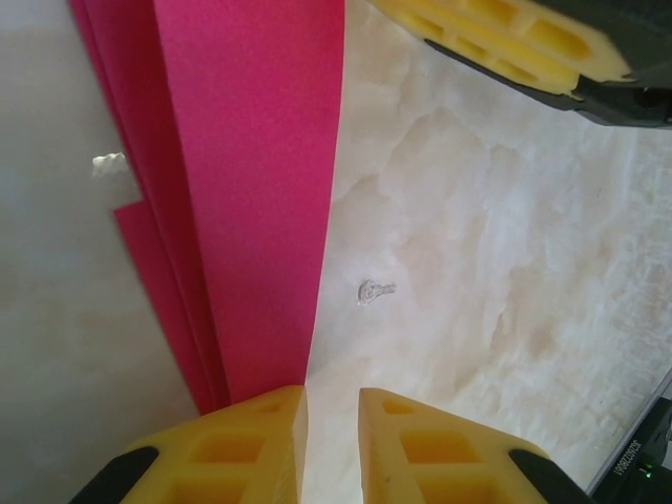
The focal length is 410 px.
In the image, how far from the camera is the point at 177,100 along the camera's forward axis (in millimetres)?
69

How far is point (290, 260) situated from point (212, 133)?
3.0 centimetres

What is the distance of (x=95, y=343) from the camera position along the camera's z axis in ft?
0.234

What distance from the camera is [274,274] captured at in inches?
3.42

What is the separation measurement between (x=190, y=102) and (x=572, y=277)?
7.54 inches

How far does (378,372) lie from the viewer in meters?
0.120

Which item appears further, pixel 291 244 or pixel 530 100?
pixel 530 100

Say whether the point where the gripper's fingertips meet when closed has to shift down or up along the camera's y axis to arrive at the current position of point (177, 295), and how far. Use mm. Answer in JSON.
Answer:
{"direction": "up", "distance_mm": 27}

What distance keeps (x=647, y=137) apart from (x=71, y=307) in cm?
27.7

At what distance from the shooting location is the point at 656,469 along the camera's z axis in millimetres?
294

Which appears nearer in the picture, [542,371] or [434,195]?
[434,195]

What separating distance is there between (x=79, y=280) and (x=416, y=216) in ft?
0.276

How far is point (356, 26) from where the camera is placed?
0.092 metres

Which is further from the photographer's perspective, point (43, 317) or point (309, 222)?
point (309, 222)

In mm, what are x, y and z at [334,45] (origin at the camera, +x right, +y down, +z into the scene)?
(1, -44, 86)

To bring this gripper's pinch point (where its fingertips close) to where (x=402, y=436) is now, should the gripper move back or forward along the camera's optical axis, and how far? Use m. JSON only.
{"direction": "back", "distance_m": 0.025}

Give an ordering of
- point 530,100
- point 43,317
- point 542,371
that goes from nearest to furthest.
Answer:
point 43,317 < point 530,100 < point 542,371

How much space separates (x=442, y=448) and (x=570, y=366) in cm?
18.2

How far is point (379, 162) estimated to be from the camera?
4.12 inches

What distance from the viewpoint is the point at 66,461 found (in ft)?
0.236

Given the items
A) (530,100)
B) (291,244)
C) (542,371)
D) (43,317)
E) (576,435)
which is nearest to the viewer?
(43,317)

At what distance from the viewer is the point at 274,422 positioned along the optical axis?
0.236 feet

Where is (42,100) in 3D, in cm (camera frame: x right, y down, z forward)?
(-4.2, -2.3, 6.0)

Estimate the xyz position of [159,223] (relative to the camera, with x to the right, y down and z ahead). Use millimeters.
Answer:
(-30, -6, 73)

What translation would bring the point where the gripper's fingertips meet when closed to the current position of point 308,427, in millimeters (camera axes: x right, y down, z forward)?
(-6, 6, 3)

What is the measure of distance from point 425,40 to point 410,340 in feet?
0.273

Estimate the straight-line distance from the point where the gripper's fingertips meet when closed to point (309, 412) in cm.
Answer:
1.5
